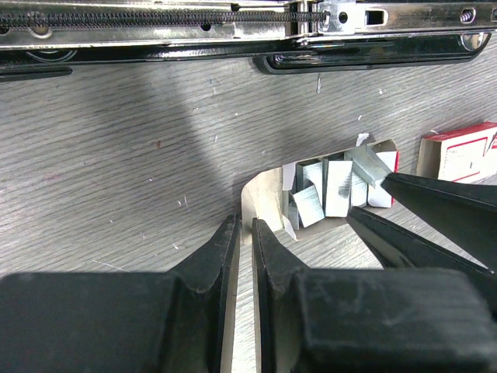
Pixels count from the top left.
Lateral offset, tool tip to the red-and-white box seen at (461, 155)? Reply in plain English.
Answer: Laterally, the red-and-white box seen at (461, 155) lies away from the gripper tips by 141 millimetres to the right.
What's the approach-axis offset to the red-and-white box seen at (461, 155) from the fingertips? Reply in plain English.
Answer: In the gripper's forward direction, the gap from the tips to the red-and-white box seen at (461, 155) measures 59 millimetres.
